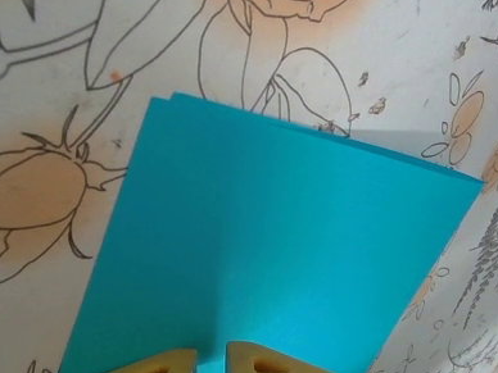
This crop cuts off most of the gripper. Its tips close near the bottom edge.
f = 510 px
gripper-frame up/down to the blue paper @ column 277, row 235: Up 2.5 centimetres
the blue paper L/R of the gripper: Right
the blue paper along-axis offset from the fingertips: 0.7 centimetres
